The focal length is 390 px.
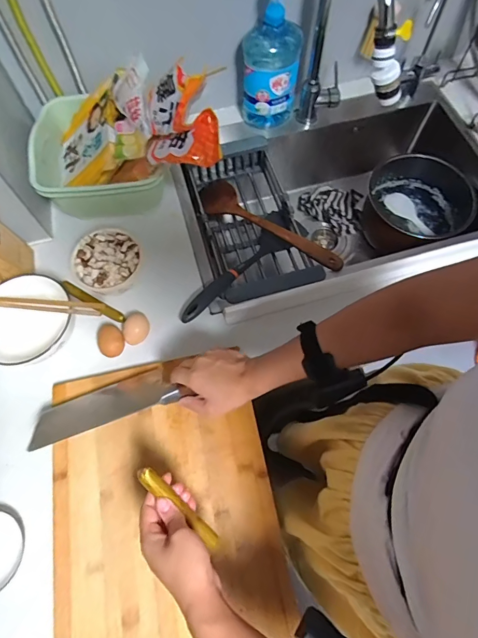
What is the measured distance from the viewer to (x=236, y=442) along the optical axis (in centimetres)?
59.0

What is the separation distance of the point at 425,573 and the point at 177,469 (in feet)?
1.179

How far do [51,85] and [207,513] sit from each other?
2.573ft

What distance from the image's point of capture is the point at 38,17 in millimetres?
598

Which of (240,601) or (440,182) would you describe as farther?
(440,182)

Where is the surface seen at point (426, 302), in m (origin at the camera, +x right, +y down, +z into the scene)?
(0.170, -0.016, 0.350)

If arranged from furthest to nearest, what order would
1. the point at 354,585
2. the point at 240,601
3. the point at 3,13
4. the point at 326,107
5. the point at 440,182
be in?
the point at 440,182, the point at 326,107, the point at 3,13, the point at 240,601, the point at 354,585

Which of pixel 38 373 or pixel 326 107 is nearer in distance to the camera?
pixel 38 373

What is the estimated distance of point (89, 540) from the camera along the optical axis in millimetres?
543

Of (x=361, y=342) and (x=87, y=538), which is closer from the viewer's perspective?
(x=361, y=342)

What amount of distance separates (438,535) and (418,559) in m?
0.034

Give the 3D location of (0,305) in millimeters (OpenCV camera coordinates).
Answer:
(-376, -23, 608)

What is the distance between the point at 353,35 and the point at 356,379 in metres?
0.840

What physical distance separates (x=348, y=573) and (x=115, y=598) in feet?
1.007

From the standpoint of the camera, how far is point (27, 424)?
621 millimetres

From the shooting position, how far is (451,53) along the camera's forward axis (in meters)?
0.964

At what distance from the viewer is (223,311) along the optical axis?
0.679 metres

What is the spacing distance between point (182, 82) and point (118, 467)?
57.5 centimetres

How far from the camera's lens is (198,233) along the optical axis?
0.762 m

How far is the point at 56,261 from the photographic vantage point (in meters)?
0.733

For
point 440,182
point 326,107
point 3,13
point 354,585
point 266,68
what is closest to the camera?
point 354,585

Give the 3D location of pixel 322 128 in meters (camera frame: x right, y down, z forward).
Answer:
(0.191, -0.437, 0.852)

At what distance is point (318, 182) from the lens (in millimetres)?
1020
